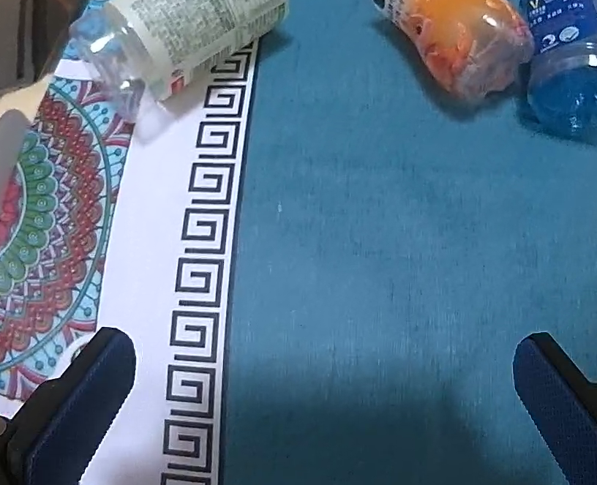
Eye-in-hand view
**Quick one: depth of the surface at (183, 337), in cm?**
Looks like 19.6 cm.

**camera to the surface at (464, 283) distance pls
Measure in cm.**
Around 20.3 cm.

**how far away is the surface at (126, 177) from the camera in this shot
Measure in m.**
About 0.220 m from the camera.

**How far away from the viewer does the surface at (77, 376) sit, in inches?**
Around 3.5 in.

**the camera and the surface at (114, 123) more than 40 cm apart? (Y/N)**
N

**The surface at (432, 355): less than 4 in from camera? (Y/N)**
N

